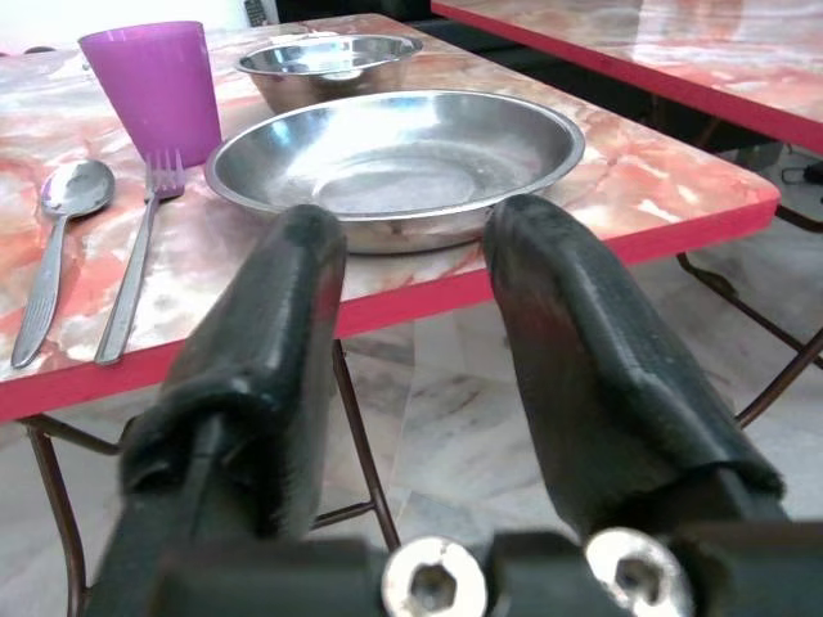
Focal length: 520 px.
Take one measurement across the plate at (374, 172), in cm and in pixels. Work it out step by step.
Physical size ≈ 17.5 cm
Edge pixels: (207, 180), (576, 164)
Size in pixels = √((576 - 207)² + (180 - 164)²) = 369 px
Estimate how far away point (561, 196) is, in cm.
26.9
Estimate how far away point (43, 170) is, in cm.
34.8
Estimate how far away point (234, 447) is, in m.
0.064
